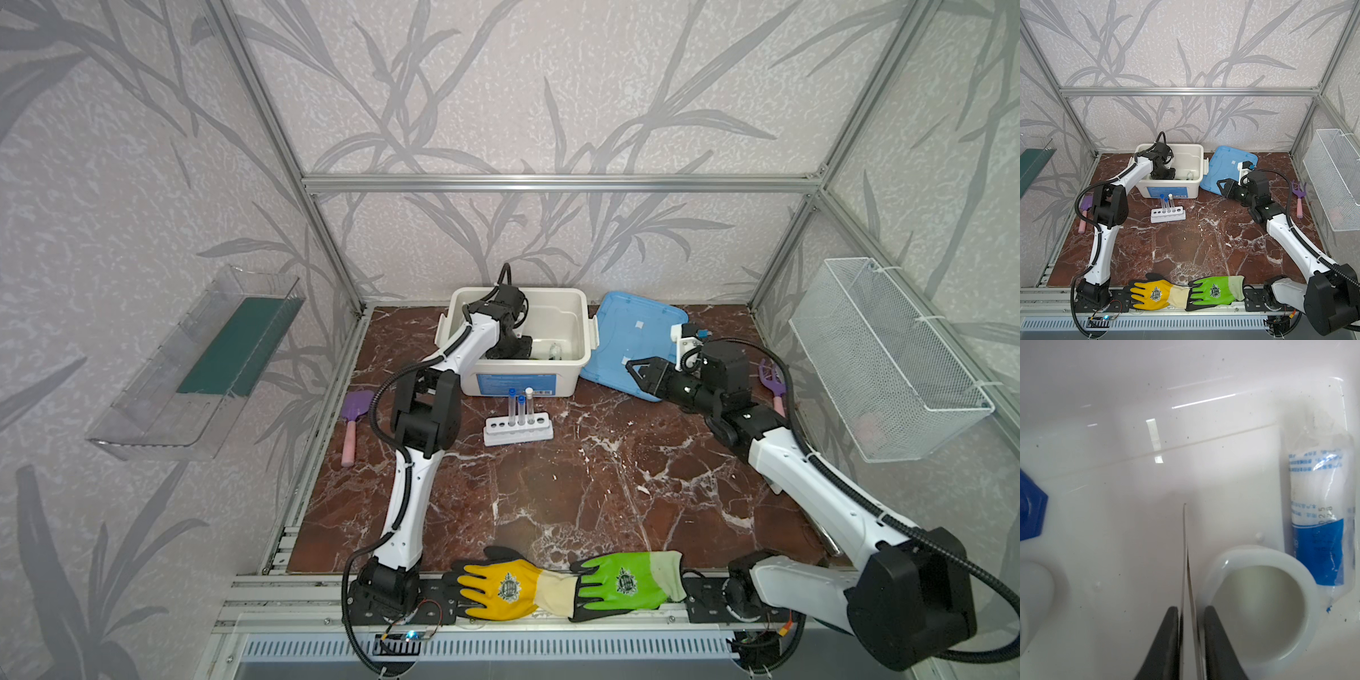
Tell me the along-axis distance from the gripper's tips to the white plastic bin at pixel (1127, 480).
2.0 inches
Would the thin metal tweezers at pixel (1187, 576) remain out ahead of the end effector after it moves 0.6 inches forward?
yes
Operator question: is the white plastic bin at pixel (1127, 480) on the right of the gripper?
no
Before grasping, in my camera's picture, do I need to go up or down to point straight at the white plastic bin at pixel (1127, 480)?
up
